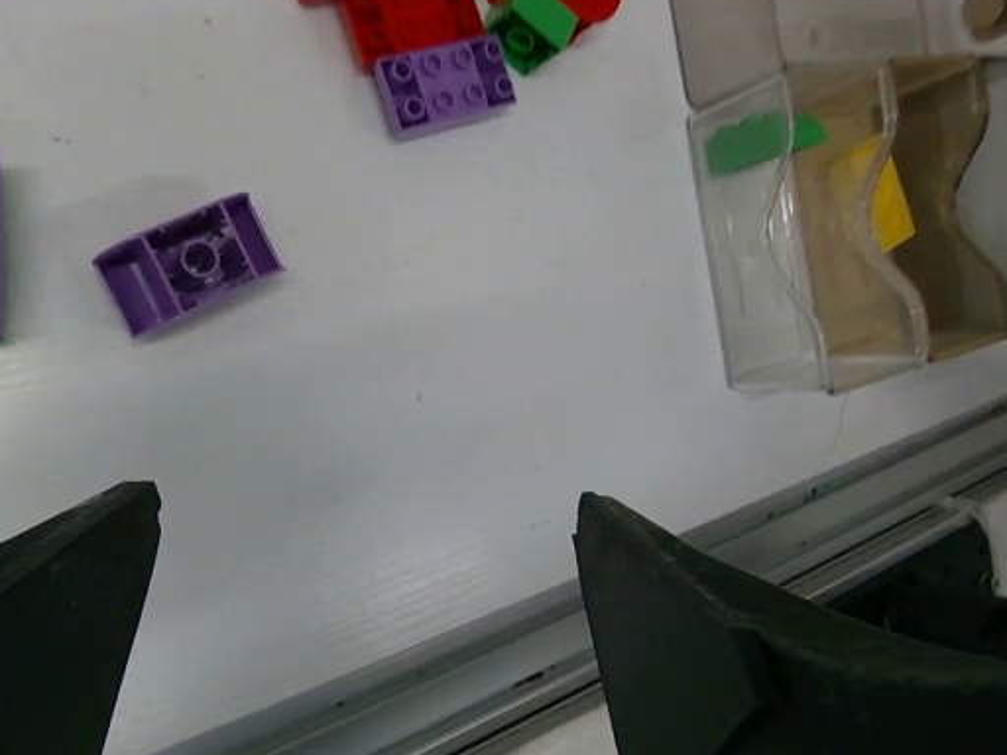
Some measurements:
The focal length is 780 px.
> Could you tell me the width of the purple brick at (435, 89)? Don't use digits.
Three centimetres
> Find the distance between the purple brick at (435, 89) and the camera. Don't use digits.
Thirty-three centimetres
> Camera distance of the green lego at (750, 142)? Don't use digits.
Thirty-nine centimetres
